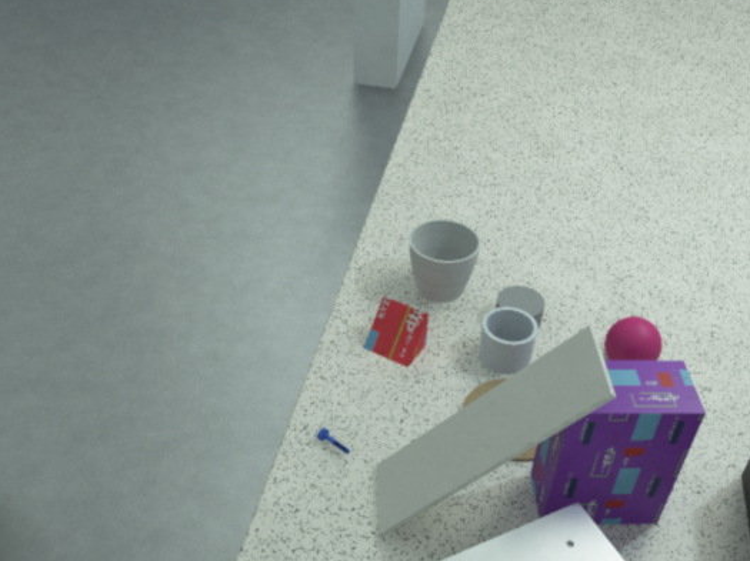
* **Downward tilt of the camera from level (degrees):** 39
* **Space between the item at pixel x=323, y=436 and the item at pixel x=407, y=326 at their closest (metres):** 0.117
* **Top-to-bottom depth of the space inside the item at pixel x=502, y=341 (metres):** 0.038
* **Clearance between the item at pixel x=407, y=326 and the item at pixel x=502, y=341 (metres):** 0.054
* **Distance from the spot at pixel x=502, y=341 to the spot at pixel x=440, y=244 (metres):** 0.174
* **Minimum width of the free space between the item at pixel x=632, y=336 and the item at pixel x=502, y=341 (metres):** 0.071
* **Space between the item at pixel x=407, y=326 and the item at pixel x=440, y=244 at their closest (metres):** 0.055
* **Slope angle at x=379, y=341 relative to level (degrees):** 48
